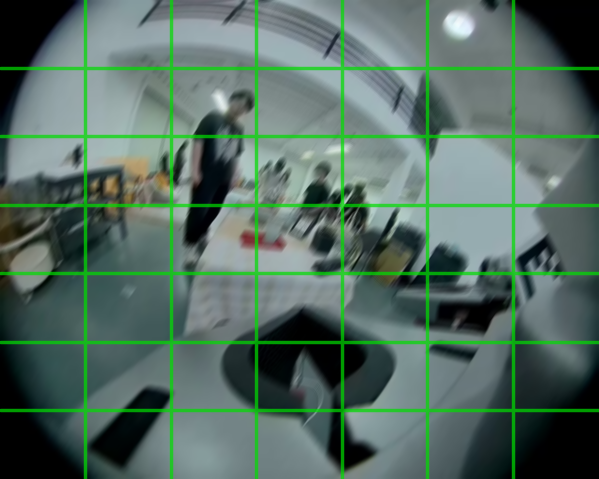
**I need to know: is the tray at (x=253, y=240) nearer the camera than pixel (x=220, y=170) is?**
yes

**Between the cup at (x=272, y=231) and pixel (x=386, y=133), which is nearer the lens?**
the cup at (x=272, y=231)

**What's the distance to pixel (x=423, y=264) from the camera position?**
~7.0 ft

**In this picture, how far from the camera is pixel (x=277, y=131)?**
~13.1 ft

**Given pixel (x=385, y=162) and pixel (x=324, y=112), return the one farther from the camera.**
pixel (x=385, y=162)

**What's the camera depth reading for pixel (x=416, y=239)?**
~6.7 ft

